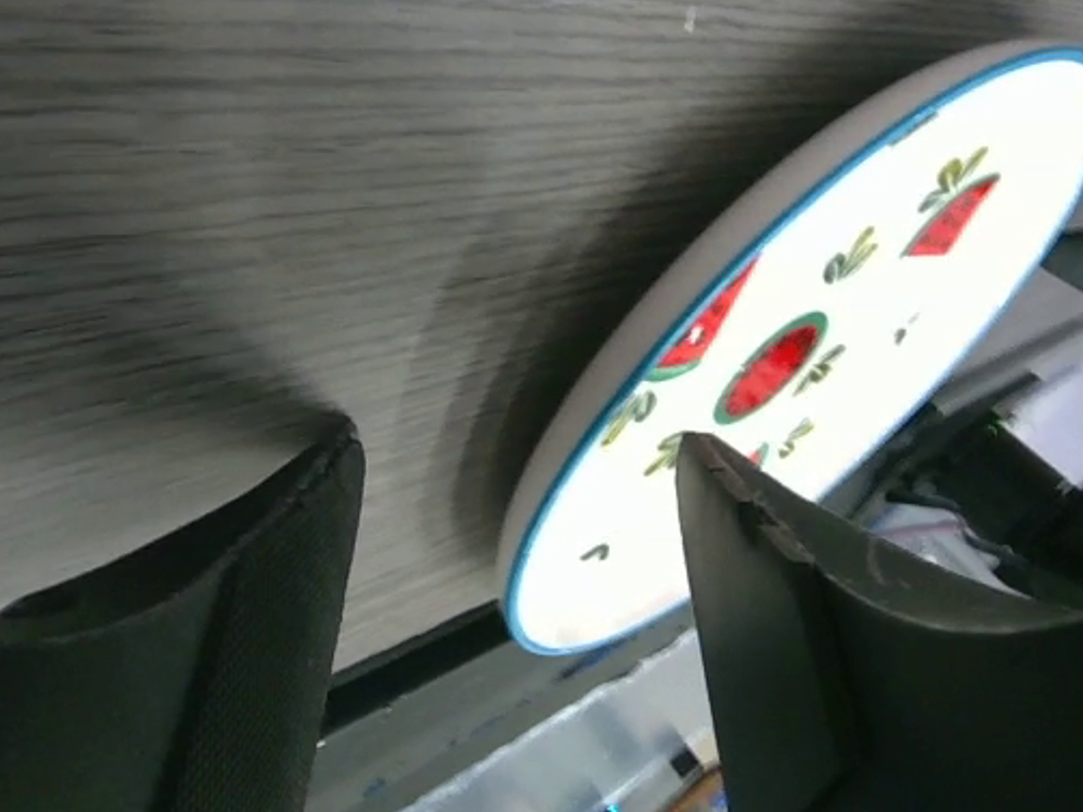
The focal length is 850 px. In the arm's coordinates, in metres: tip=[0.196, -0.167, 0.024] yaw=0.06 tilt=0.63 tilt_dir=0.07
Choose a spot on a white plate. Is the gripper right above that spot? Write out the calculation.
White plate: pixel (810, 319)
Spot straight below the gripper: (467, 373)
Gap right in the image: about 0.101 m
Gap up in the image: about -0.044 m (measured parallel to the ground, though from here the point appears above the landing spot)
Image right, in the arm's axes = (cos(yaw), sin(yaw)) = (cos(0.06), sin(0.06)) = (0.998, 0.060)
Image up, in the arm's axes = (-sin(yaw), cos(yaw)) = (-0.060, 0.998)
Move = gap right * image right + gap up * image up = 0.101 * (0.998, 0.060) + (-0.044) * (-0.060, 0.998) = (0.103, -0.038) m
Goal = tip + move = (0.196, -0.167) + (0.103, -0.038) = (0.299, -0.205) m
Distance to move = sqrt(0.103^2 + (-0.038)^2) = 0.110 m
Lined up (within 0.02 m)? 0.110 >= 0.02, so no
